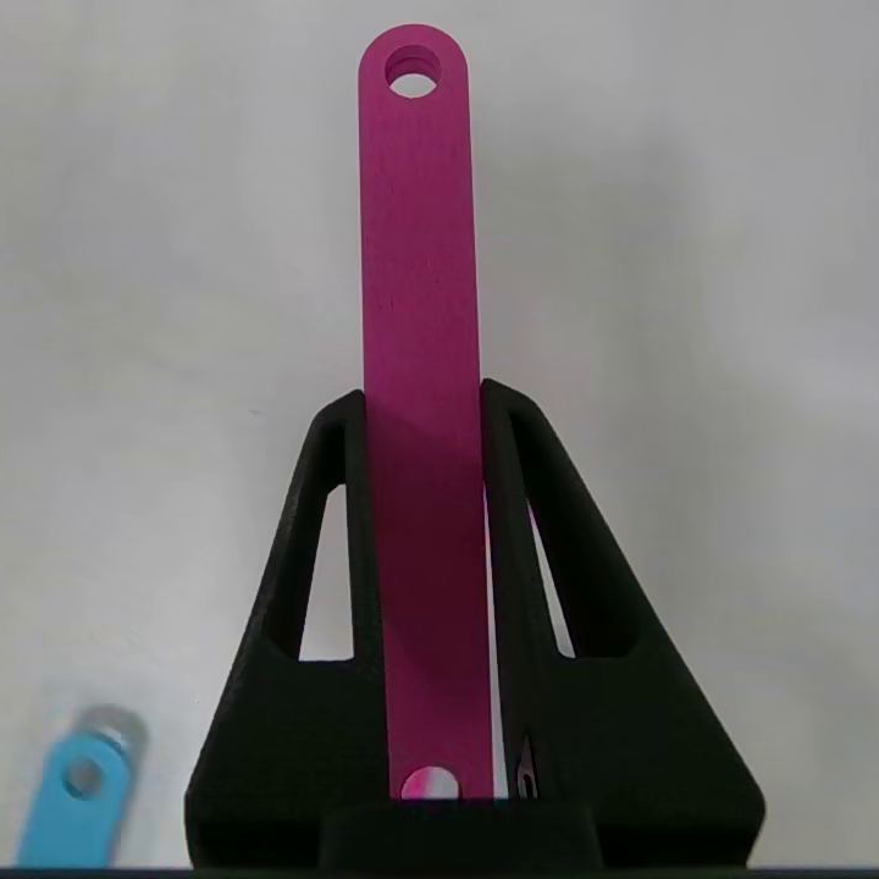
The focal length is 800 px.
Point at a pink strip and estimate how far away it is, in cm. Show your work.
Pixel: (418, 184)
Edges: (366, 414), (478, 410)
Apparent size = sqrt((478 - 366)**2 + (414 - 410)**2) = 112 px
Real size ~ 1.7 cm
Depth = focal length * real size / apparent size = 800 * 1.7 / 112 = 12.1 cm
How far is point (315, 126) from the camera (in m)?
0.202
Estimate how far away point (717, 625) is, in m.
0.191
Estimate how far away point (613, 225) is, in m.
0.199
